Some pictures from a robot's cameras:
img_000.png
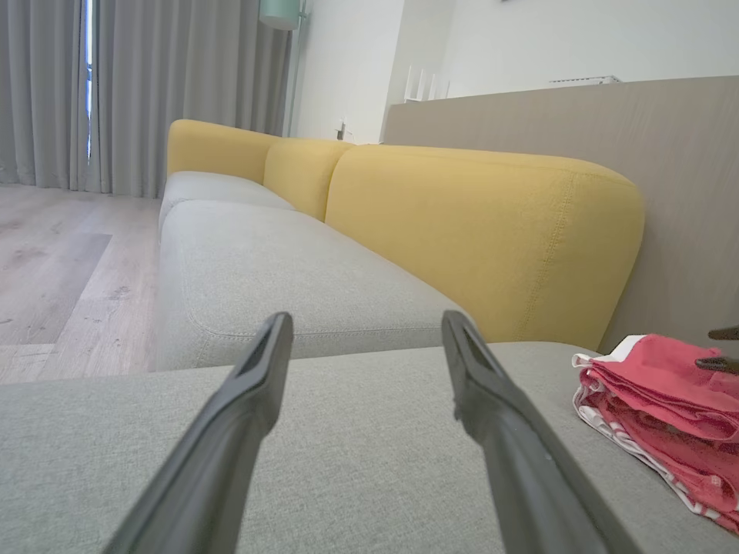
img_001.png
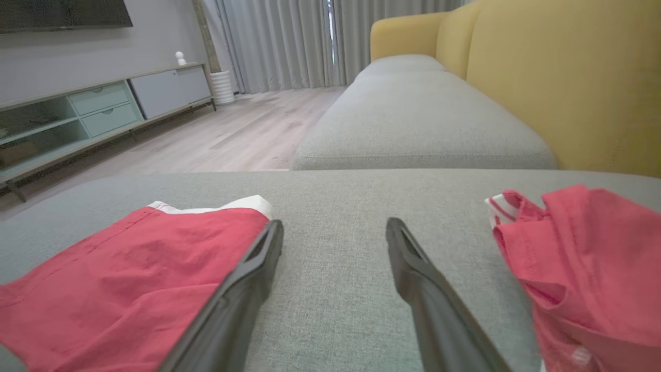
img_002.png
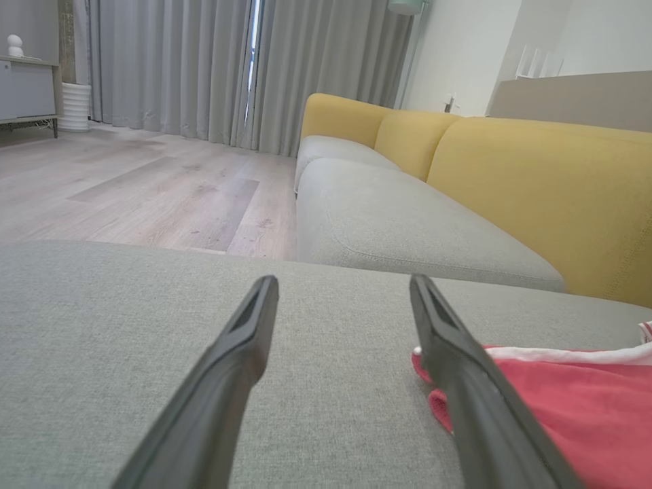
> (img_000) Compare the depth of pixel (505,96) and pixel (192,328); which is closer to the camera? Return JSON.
{"answer": "pixel (192,328)"}
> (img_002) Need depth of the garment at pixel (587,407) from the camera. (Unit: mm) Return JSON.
{"answer_mm": 222}
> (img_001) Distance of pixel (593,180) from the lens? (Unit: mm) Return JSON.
{"answer_mm": 314}
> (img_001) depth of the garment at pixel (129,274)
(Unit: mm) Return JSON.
{"answer_mm": 169}
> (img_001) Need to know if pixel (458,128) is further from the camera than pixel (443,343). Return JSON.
{"answer": true}
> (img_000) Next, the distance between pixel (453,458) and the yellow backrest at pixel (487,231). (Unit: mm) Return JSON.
{"answer_mm": 618}
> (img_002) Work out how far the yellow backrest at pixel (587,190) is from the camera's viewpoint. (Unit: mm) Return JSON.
{"answer_mm": 746}
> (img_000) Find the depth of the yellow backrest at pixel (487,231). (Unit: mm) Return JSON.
{"answer_mm": 815}
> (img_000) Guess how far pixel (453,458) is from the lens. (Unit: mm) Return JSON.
{"answer_mm": 275}
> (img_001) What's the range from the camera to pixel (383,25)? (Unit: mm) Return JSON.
{"answer_mm": 2301}
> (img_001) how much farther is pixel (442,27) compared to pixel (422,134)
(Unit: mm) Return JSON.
{"answer_mm": 1409}
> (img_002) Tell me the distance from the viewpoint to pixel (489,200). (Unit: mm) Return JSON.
{"answer_mm": 1113}
